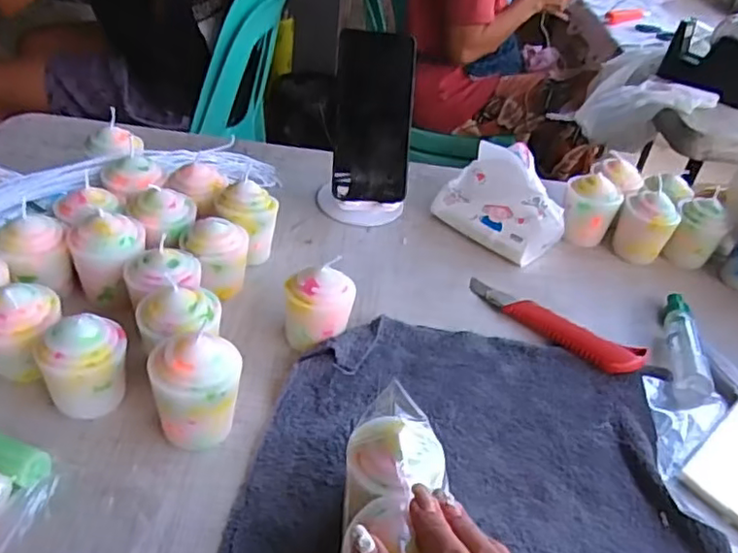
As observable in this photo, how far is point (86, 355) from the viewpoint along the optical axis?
40.9cm

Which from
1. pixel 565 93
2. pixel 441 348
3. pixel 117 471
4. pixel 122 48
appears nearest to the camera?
pixel 117 471

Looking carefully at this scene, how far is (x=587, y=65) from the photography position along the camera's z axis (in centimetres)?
149.6

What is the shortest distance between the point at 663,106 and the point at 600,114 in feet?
0.362

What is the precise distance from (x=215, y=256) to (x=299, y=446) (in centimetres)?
17.9

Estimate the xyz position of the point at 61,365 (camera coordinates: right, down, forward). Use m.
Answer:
(-0.198, 0.057, 0.405)

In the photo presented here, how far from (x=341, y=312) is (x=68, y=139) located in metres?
0.468

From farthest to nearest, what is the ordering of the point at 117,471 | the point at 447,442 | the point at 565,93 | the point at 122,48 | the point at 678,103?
the point at 565,93 → the point at 122,48 → the point at 678,103 → the point at 447,442 → the point at 117,471

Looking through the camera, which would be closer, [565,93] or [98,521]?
[98,521]

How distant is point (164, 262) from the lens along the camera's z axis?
1.593ft

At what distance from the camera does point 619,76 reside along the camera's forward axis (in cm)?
123.2

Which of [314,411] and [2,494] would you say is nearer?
[2,494]

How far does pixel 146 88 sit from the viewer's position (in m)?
1.279

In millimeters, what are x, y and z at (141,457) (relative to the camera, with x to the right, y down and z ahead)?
(-152, 121, 421)

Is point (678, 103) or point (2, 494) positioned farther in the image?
point (678, 103)

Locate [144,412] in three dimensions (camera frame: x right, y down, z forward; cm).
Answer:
(-16.1, 9.8, 45.1)

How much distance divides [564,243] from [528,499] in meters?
0.355

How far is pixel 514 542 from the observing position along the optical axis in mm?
402

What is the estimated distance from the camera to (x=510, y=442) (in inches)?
18.41

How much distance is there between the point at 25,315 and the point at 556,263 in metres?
0.501

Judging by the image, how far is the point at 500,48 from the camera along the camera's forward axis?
1501 millimetres

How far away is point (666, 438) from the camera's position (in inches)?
18.92

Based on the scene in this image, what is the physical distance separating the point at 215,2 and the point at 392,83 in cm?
76.1
